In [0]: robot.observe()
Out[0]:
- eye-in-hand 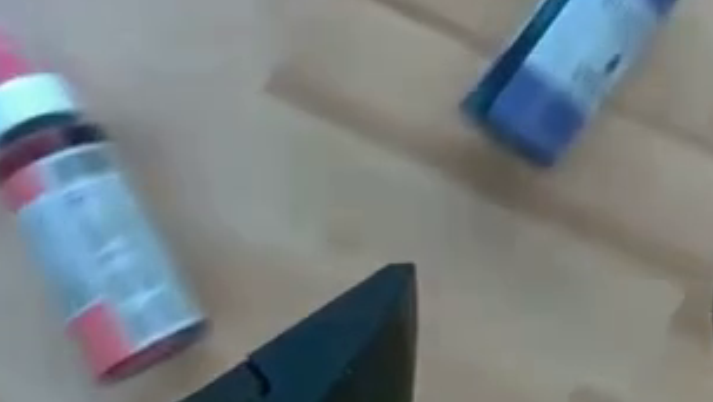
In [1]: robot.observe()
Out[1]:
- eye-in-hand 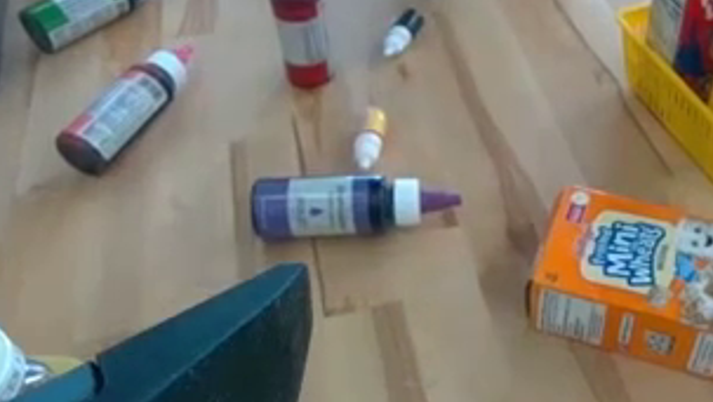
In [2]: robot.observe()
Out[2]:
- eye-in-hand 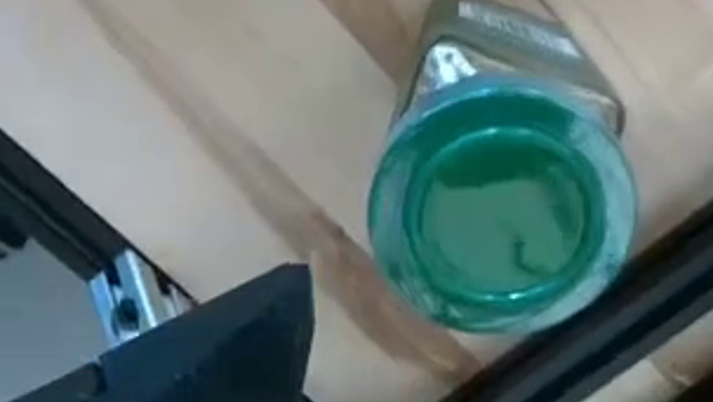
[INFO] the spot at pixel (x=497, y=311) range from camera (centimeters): 13.4
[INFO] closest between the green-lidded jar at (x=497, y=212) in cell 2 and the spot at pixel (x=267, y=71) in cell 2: green-lidded jar at (x=497, y=212) in cell 2
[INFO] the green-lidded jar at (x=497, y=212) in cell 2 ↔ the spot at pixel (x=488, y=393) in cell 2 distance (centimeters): 14.7
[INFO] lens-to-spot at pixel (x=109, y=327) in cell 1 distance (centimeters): 44.9
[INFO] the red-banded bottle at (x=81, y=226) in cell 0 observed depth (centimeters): 24.5
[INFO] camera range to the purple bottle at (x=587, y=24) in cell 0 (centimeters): 21.2
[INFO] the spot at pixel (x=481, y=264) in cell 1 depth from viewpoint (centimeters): 44.5
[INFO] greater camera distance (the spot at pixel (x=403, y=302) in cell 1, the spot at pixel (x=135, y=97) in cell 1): spot at pixel (x=135, y=97) in cell 1
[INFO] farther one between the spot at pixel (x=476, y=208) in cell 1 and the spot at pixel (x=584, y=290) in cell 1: spot at pixel (x=476, y=208) in cell 1
